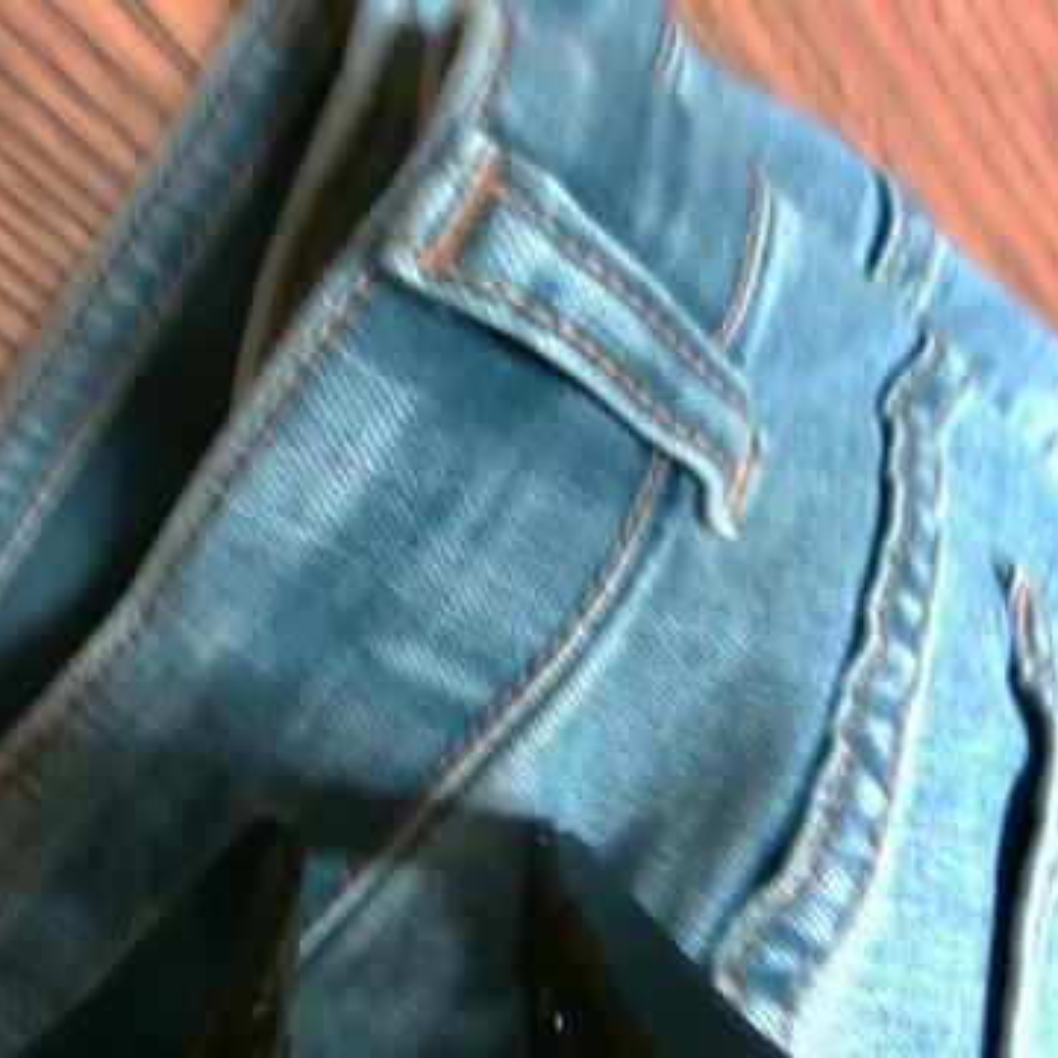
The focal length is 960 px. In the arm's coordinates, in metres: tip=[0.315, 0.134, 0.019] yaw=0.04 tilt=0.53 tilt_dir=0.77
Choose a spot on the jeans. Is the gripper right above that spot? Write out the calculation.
Jeans: at (539, 486)
Spot straight below the gripper: (402, 860)
Error right in the image ≈ 0.015 m
Error up in the image ≈ 0.038 m
Image right, in the arm's axes = (cos(yaw), sin(yaw)) = (cos(0.04), sin(0.04)) = (0.999, 0.040)
Image up, in the arm's axes = (-sin(yaw), cos(yaw)) = (-0.040, 0.999)
Move = error right * image right + error up * image up = 0.015 * (0.999, 0.040) + 0.038 * (-0.040, 0.999) = (0.013, 0.039) m
Goal = tip + move = (0.315, 0.134) + (0.013, 0.039) = (0.328, 0.173) m
Length of the move = sqrt(0.013^2 + 0.039^2) = 0.041 m
Lined up (within 0.02 m)? 0.041 >= 0.02, so no
